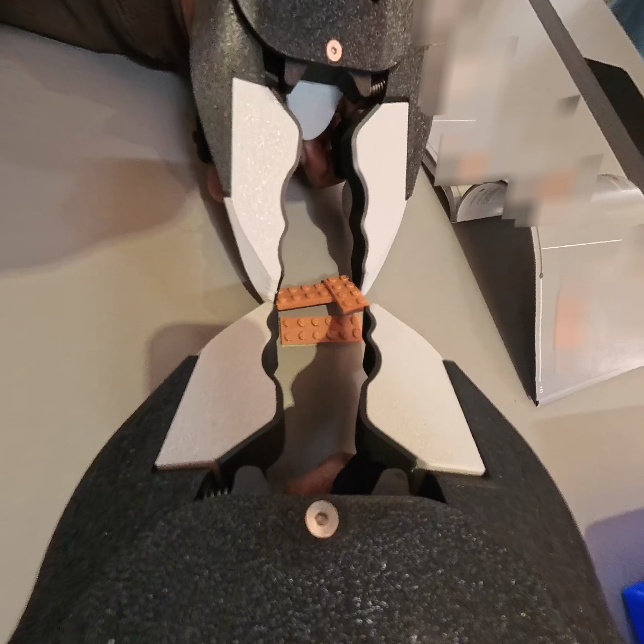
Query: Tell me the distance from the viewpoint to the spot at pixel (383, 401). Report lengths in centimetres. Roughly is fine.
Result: The camera sees the spot at pixel (383, 401) at a depth of 8 cm.
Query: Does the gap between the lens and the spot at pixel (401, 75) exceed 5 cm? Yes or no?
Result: Yes
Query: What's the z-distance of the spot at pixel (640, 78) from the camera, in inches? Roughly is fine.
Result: From where the picture was taken, the spot at pixel (640, 78) is about 16 in away.
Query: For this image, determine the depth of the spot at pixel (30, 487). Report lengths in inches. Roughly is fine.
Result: The spot at pixel (30, 487) has a depth from the camera of 4 in.
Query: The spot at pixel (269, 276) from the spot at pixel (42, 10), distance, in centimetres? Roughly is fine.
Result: The direct distance between the spot at pixel (269, 276) and the spot at pixel (42, 10) works out to 22 cm.
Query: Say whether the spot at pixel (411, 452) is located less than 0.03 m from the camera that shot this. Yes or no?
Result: No
